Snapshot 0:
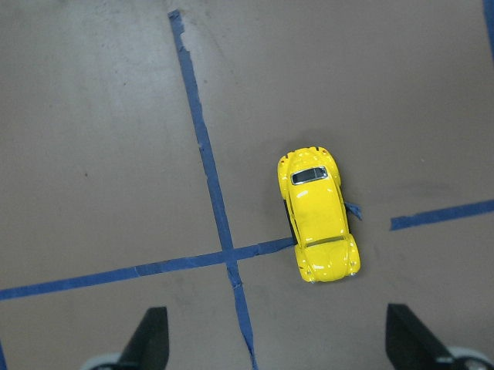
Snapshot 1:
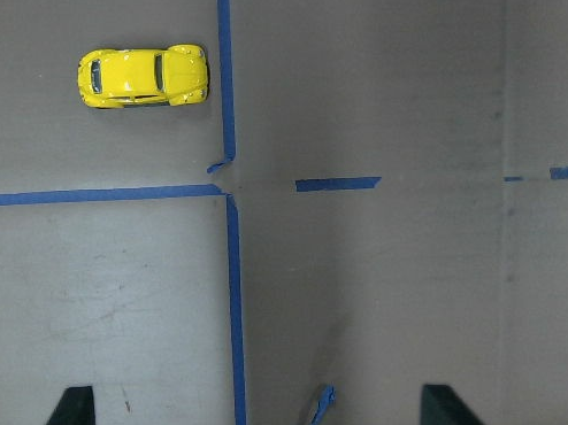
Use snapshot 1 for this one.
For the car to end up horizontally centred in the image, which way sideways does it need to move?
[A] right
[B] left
[A] right
